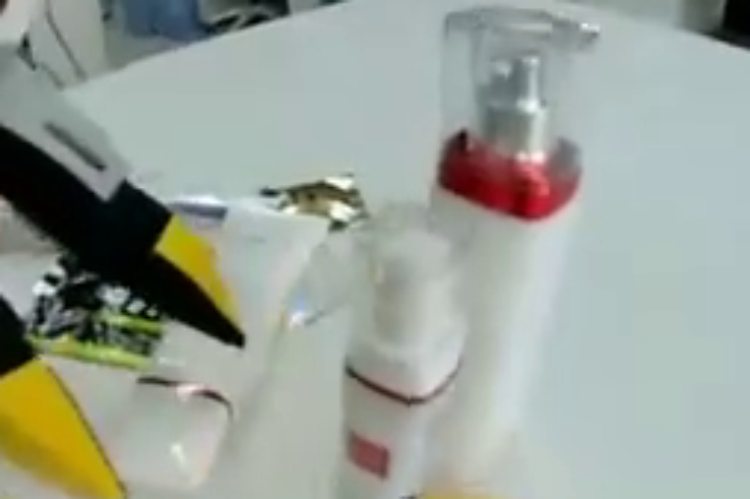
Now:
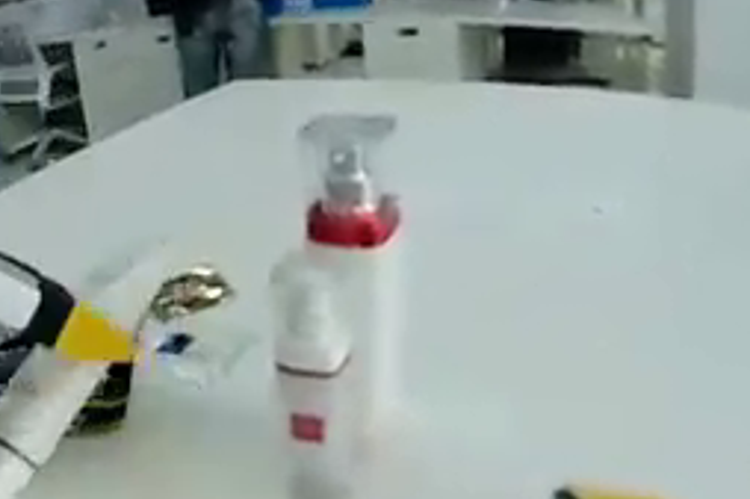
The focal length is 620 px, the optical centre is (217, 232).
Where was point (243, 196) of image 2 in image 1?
[416, 105]
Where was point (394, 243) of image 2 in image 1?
[561, 215]
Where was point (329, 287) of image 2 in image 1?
[444, 273]
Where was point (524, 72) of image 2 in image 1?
[740, 38]
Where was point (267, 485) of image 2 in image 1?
[316, 492]
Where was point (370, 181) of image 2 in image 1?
[545, 116]
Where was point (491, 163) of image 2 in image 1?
[701, 131]
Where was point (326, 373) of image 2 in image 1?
[411, 397]
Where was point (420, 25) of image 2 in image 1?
out of view
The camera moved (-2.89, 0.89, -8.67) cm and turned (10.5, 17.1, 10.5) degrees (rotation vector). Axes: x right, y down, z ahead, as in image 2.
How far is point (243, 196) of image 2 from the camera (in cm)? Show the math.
In image 1: (416, 105)
Lens distortion: too large to triangulate
Depth ~ 65.5 cm
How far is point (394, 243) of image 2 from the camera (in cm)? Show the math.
In image 1: (561, 215)
Lens distortion: too large to triangulate
Depth ~ 26.2 cm
